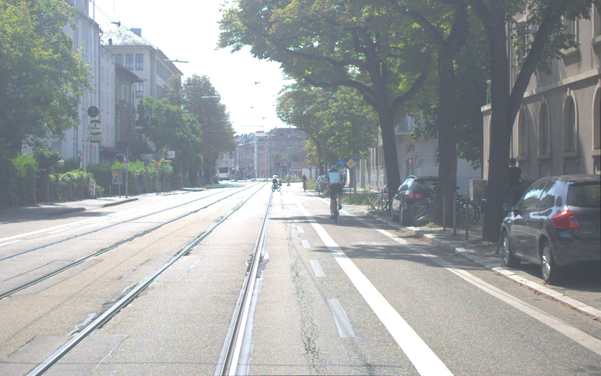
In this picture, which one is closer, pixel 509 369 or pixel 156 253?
pixel 509 369

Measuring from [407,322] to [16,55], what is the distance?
1308 inches

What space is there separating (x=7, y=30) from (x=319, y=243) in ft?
72.3

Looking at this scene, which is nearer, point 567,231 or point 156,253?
point 567,231

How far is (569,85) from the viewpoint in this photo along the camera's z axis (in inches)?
1275

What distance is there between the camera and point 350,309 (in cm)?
1203

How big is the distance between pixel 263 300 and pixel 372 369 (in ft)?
15.4

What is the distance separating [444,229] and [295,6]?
15.0m

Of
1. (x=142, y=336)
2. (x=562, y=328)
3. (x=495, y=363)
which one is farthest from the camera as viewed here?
(x=562, y=328)

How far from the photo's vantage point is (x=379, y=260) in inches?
762

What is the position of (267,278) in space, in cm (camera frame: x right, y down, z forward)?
(-47, 139, 1598)

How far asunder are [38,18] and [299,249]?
26.0 meters

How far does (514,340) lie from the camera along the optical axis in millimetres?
10065

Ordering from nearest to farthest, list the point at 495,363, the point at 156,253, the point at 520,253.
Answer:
the point at 495,363
the point at 520,253
the point at 156,253

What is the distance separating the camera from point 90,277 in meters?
15.8

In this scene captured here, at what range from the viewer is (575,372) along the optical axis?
340 inches

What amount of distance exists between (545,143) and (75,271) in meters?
22.5

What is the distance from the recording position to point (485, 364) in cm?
891

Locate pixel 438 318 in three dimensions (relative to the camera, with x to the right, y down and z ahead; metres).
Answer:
(1.50, 1.43, 11.50)

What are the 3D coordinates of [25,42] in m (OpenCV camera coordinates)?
(-11.09, -5.71, 43.55)

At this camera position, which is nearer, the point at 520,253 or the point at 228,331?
the point at 228,331

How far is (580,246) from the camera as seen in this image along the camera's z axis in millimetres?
14443

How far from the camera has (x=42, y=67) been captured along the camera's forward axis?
42651 millimetres
